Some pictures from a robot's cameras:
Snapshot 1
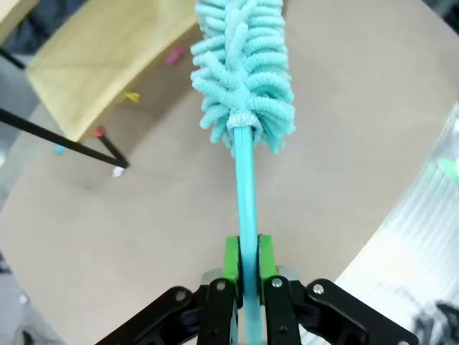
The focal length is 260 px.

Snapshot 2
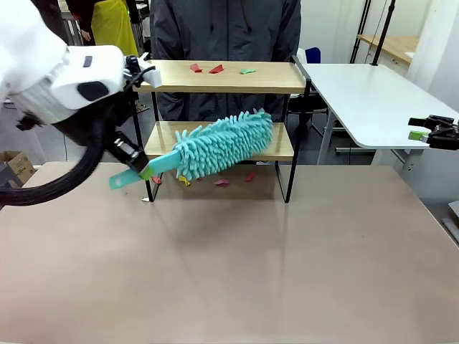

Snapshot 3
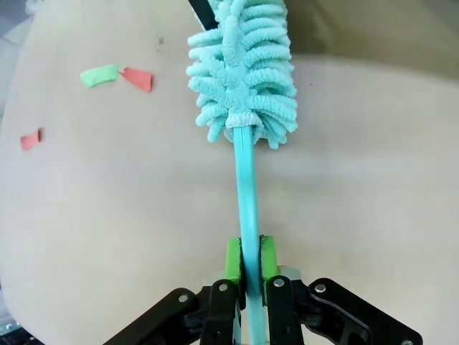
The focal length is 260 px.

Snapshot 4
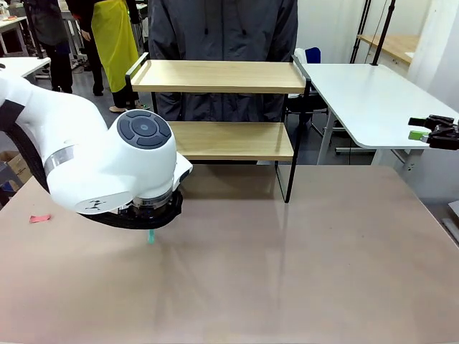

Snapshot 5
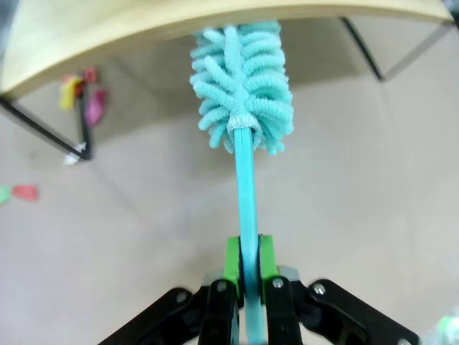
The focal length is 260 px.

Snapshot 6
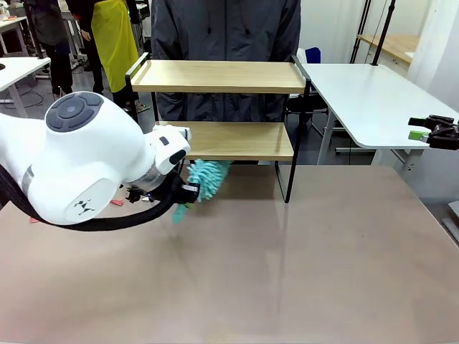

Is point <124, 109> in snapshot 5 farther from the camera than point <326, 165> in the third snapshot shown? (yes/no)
yes

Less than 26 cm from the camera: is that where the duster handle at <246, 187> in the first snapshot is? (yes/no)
yes

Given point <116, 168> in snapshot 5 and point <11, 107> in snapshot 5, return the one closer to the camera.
point <11, 107> in snapshot 5

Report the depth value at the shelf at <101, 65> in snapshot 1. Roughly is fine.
about 28 cm

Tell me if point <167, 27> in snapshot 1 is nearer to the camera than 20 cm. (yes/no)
no

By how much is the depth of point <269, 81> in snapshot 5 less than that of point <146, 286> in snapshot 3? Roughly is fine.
10 cm

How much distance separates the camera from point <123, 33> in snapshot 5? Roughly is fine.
about 12 cm

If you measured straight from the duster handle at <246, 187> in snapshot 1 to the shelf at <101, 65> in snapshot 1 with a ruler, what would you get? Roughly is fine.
about 27 cm

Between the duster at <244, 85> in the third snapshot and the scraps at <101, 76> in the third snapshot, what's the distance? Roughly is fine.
about 21 cm

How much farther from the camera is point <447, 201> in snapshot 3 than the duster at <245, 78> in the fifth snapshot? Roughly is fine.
4 cm

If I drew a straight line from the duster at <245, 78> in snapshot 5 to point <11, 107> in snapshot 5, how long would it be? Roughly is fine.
about 15 cm

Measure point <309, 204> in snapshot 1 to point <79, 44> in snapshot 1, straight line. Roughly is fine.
about 43 cm

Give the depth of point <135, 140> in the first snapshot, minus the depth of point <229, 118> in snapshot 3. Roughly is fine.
30 cm

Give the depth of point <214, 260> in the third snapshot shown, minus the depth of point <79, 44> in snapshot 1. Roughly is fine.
-7 cm

